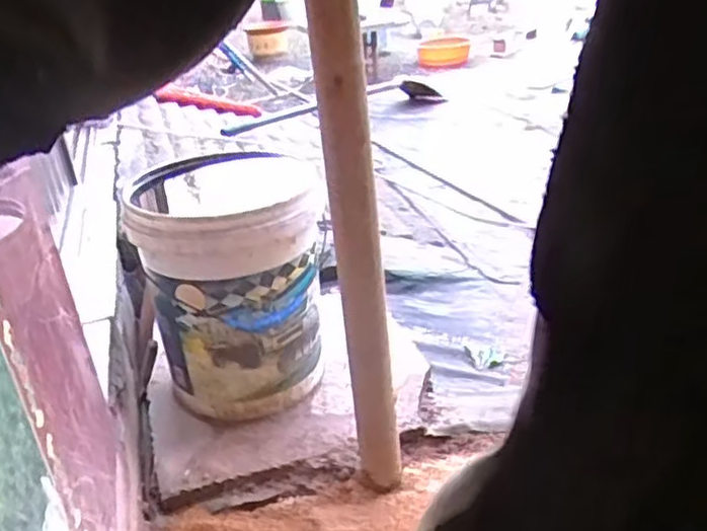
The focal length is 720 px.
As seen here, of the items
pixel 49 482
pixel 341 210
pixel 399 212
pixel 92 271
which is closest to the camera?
pixel 49 482

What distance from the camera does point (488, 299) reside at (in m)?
1.642

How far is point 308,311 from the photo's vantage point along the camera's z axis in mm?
1148

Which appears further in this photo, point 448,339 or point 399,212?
point 399,212

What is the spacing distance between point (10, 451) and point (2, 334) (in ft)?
0.296

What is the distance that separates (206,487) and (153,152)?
56.19 inches

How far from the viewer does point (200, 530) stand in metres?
1.003

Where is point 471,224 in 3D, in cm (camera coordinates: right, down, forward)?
(32.4, -11.3, 197.3)

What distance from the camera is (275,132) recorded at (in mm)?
2720

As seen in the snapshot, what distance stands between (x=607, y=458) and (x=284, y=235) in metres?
0.754

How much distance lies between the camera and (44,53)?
6.39 inches

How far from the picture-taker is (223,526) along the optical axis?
1.013 m

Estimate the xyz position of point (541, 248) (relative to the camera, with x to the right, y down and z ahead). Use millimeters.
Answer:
(74, -7, 283)

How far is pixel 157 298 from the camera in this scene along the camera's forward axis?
43.78 inches

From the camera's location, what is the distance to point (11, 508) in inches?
18.67

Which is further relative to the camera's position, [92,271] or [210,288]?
[92,271]

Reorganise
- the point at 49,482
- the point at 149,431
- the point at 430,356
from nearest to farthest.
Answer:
1. the point at 49,482
2. the point at 149,431
3. the point at 430,356

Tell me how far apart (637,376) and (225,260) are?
76.7cm

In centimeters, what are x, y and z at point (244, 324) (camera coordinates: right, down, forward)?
(-16.3, 8.9, 107.8)

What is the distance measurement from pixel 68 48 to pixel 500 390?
121.0cm

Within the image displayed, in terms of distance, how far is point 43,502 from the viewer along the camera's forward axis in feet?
1.776

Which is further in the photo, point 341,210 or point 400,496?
point 400,496

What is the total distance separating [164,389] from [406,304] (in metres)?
0.564
